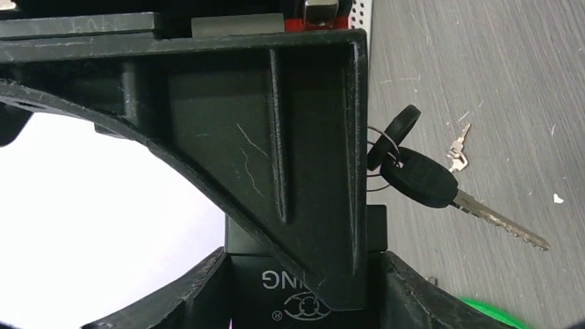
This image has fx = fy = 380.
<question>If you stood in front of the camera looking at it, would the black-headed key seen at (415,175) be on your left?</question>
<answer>Yes</answer>
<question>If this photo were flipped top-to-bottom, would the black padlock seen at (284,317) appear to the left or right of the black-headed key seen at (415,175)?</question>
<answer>Left</answer>
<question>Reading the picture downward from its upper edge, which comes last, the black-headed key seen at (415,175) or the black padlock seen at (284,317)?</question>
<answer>The black padlock</answer>
